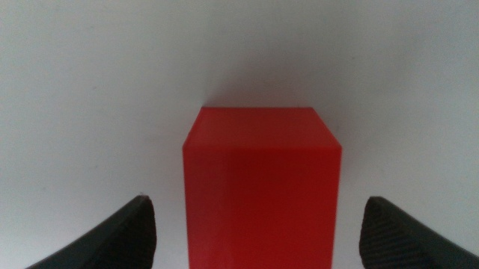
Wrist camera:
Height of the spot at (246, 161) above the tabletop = 2 inches
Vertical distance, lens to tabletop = 6 inches
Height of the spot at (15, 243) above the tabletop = 0 inches
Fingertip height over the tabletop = 2 inches
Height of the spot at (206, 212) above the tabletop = 2 inches
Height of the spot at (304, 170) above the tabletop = 2 inches
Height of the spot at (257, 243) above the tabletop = 2 inches
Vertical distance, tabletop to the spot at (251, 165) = 2 inches
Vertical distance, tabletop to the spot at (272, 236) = 2 inches
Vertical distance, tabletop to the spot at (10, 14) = 0 inches
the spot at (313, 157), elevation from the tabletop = 2 inches
